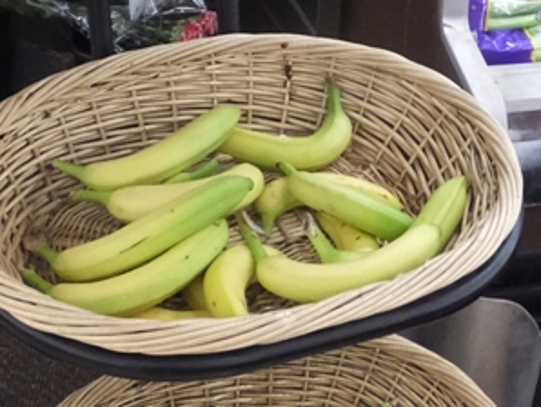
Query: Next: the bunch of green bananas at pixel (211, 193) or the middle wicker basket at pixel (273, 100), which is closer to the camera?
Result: The bunch of green bananas.
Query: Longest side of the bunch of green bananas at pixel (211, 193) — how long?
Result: 40 cm.
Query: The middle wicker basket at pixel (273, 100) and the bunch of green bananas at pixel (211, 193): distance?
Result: 25 cm.
